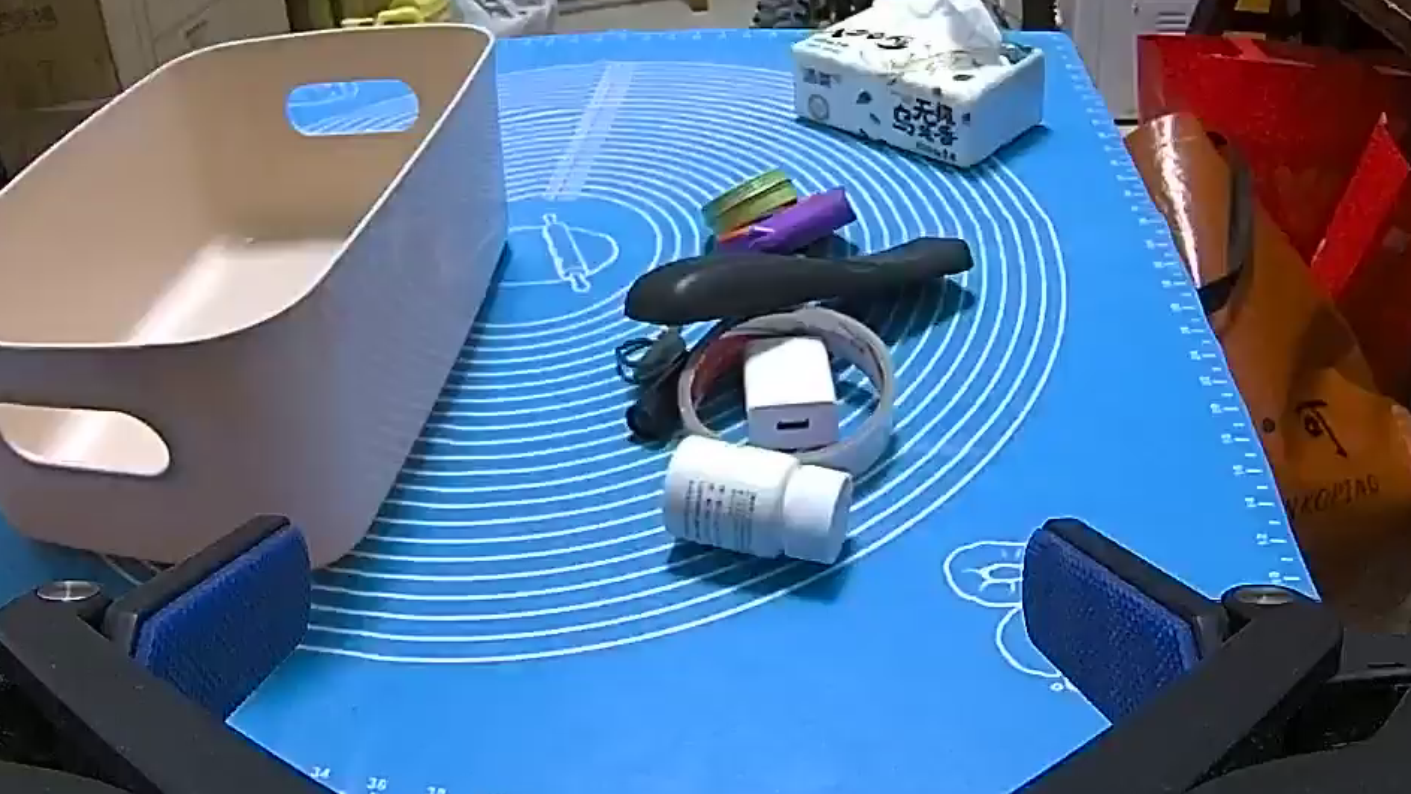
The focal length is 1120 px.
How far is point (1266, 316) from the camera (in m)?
0.80
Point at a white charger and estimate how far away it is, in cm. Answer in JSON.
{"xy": [785, 397], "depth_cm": 43.8}
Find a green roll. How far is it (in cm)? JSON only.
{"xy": [745, 195], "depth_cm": 55.7}
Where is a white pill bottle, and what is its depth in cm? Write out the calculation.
Pixel: (758, 498)
Opposite edges: (666, 484), (847, 521)
Apparent size = √((847 − 666)² + (521 − 484)²) = 185 px
True size ≈ 6.4 cm
Distance = focal length × true size ÷ apparent size = 1120 × 6.4 ÷ 185 = 38.7 cm
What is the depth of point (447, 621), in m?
0.38
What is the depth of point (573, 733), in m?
0.33
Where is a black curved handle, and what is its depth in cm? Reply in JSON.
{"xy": [794, 280], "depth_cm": 47.7}
